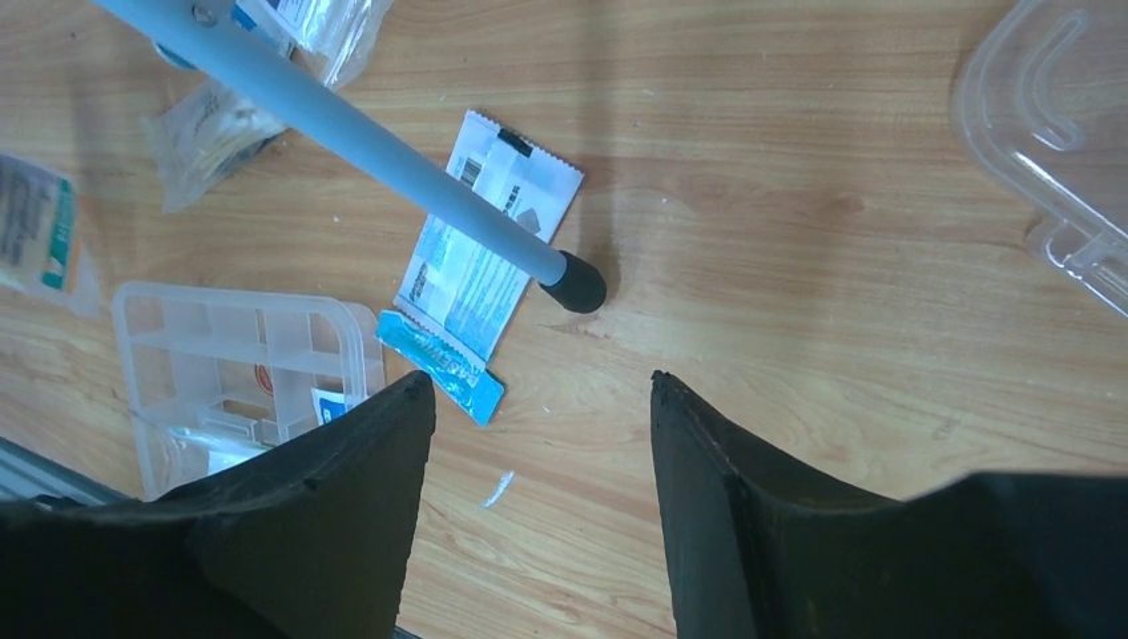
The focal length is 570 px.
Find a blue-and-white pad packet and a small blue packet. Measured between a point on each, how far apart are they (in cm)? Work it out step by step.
Blue-and-white pad packet: pixel (459, 293), depth ≈ 26.6 cm
Small blue packet: pixel (467, 382), depth ≈ 27.4 cm
Offset in the image plane ≈ 4.2 cm
Depth offset = 27.4 - 26.6 = 0.8 cm
Distance = √(offset in the image plane² + depth offset²) = √(4.2² + 0.8²) = 4.3 cm
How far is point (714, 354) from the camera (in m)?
0.221
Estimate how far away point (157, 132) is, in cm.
33.6
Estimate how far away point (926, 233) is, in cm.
18.3
